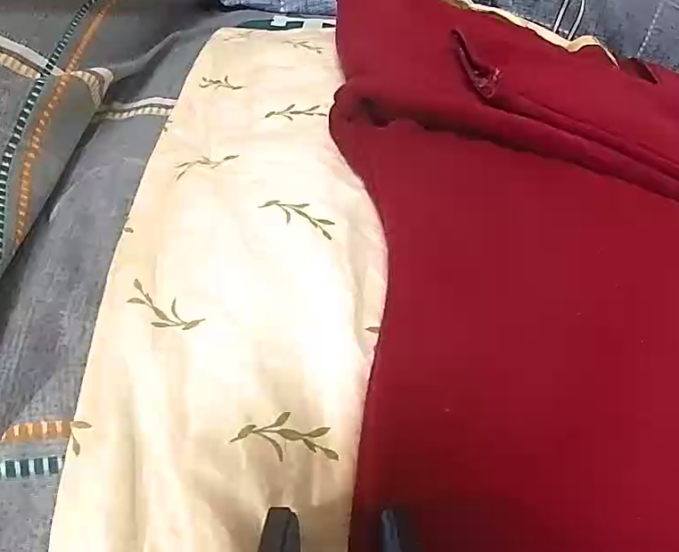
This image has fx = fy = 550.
* **the point at <184, 141> depth estimate:** 21.8 cm
* **the point at <620, 48> depth estimate:** 36.9 cm
* **viewer distance to the point at <392, 519>:** 10.2 cm
* **distance camera to the point at <591, 532>:** 11.6 cm
* **the point at <150, 36> distance from lens:** 27.9 cm
* **the point at <159, 372> observed depth:** 14.0 cm
* **the point at <609, 540> distance to camera:** 11.5 cm
* **the point at <620, 48> → the point at <159, 372> length:** 41.2 cm
